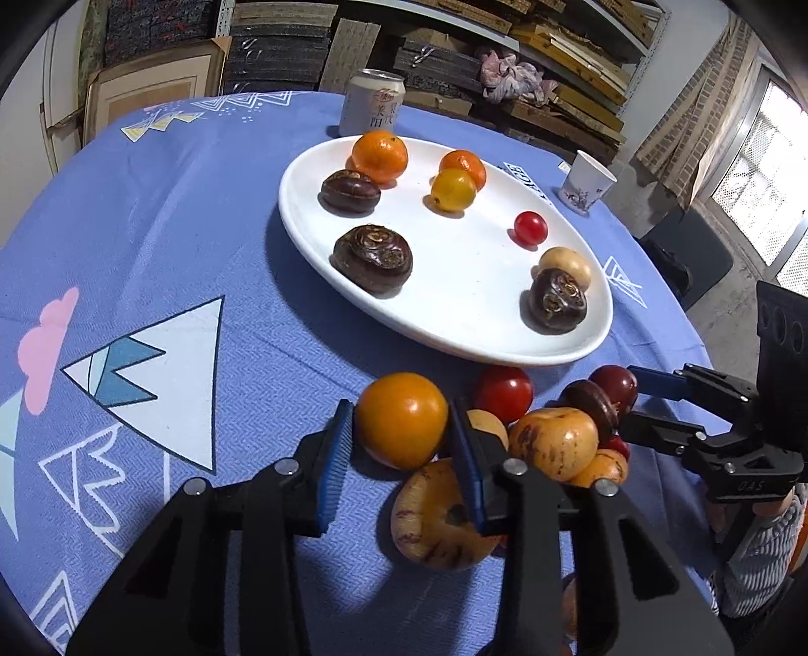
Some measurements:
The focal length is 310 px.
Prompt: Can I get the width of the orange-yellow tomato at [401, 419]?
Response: about 3 cm

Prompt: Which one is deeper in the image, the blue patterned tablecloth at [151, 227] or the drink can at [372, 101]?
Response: the drink can

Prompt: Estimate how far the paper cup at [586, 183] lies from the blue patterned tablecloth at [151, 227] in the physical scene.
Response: about 51 cm

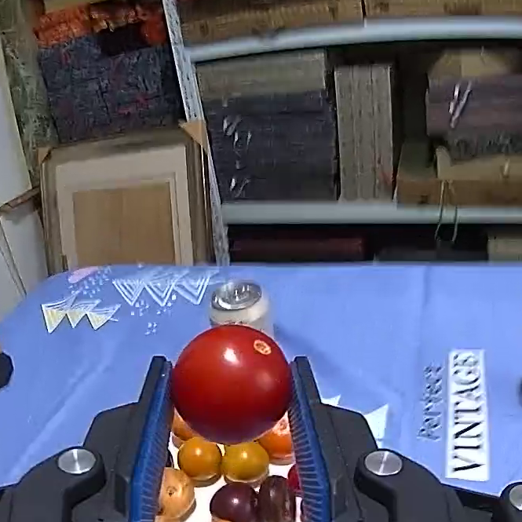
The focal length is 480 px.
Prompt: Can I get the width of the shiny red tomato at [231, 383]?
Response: about 3 cm

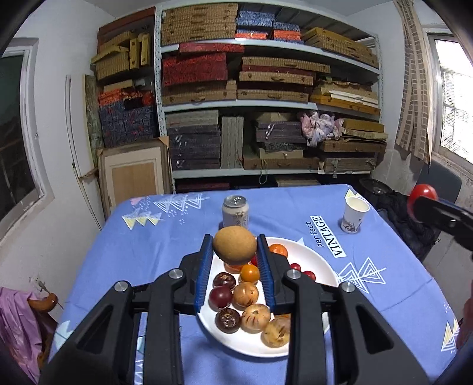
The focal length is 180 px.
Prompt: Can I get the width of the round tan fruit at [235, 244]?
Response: about 3 cm

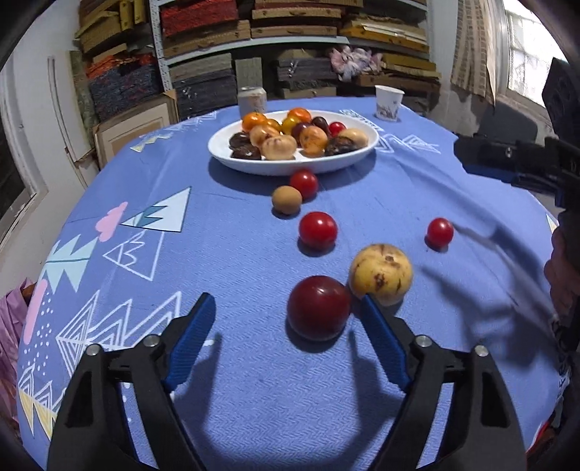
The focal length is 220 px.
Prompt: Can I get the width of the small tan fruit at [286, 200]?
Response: about 3 cm

